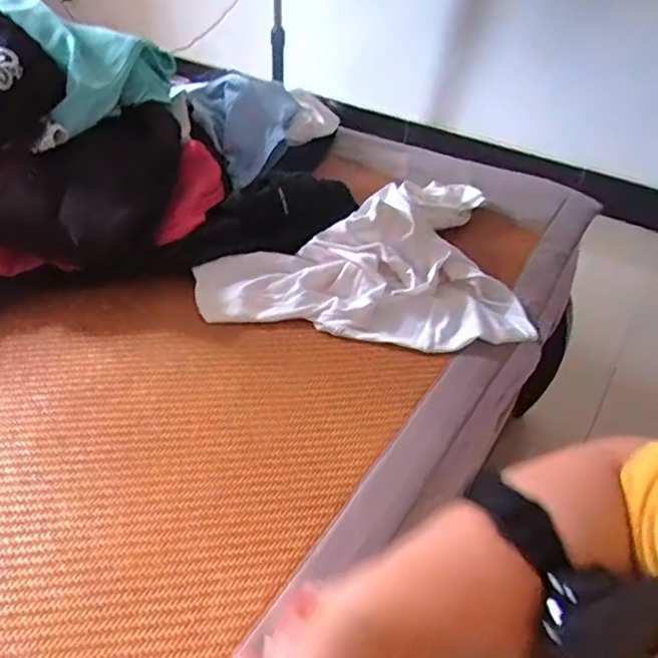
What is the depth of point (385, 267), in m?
0.681
